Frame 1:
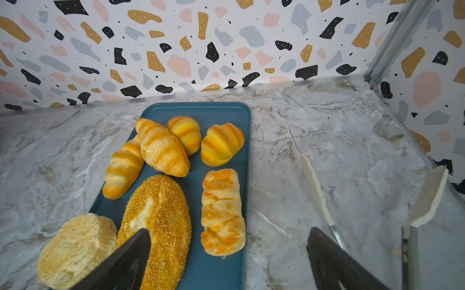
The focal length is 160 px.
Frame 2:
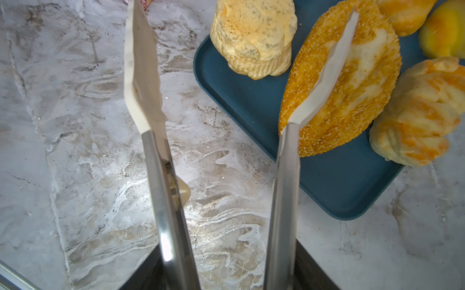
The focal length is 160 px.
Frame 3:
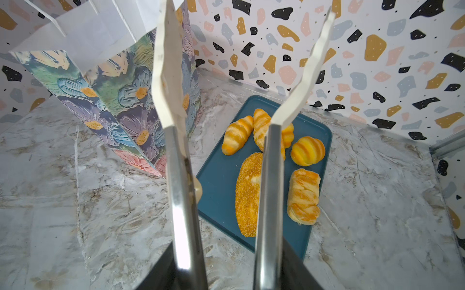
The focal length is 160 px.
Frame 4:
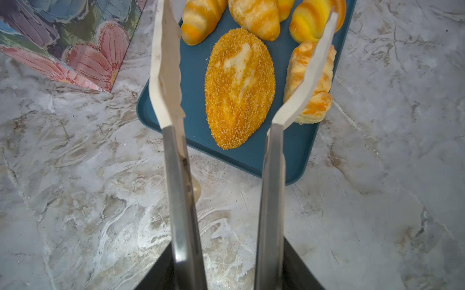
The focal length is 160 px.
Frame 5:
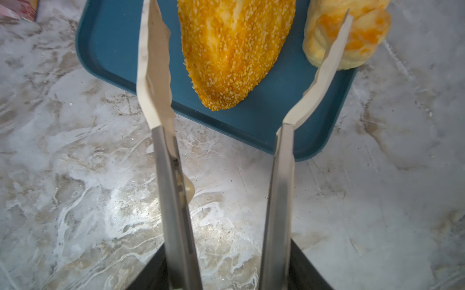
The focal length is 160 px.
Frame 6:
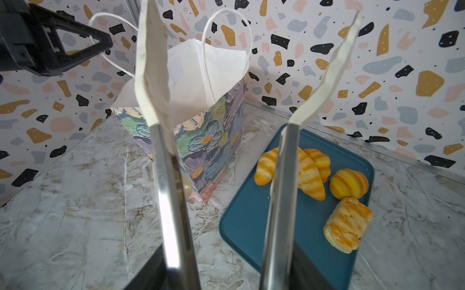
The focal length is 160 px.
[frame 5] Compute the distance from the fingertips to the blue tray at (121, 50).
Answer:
0.197 m
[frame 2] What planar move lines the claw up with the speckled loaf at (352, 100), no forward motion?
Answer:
0.109 m to the right, 0.055 m up
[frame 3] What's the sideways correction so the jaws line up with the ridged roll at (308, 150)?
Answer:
0.195 m to the right
